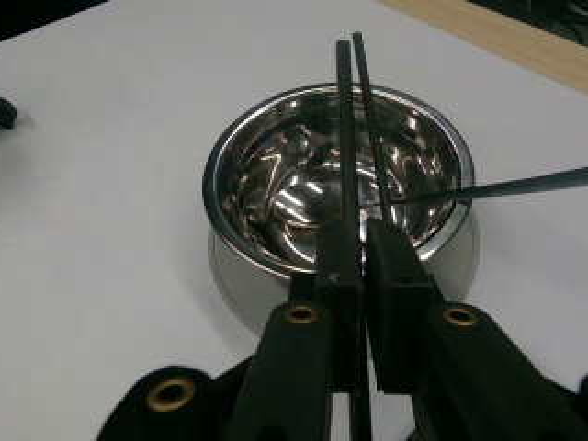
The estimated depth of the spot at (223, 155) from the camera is 0.220 m.
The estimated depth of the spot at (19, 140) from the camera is 0.326 m.
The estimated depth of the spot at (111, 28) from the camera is 0.416 m.
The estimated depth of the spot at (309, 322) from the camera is 0.068 m.
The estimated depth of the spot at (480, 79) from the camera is 0.313 m.
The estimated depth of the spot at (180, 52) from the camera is 0.377 m.
